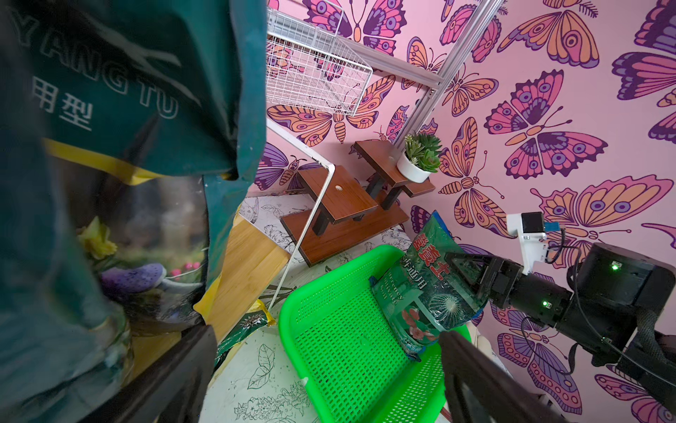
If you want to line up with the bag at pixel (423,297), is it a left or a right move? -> right
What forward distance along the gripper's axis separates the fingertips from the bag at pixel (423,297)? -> 281 millimetres
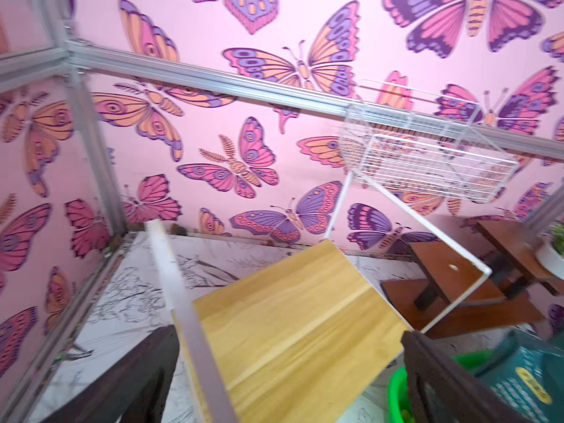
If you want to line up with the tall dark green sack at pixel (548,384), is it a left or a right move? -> right
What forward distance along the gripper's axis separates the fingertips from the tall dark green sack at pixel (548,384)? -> 77 millimetres
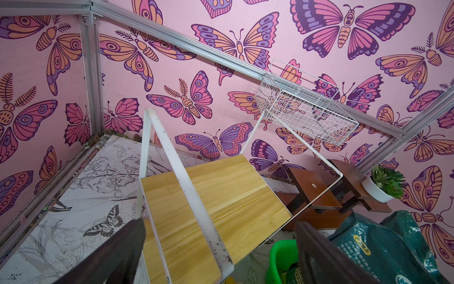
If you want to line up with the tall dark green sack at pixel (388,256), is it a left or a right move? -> right
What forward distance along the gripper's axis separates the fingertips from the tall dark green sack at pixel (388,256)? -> 85 millimetres
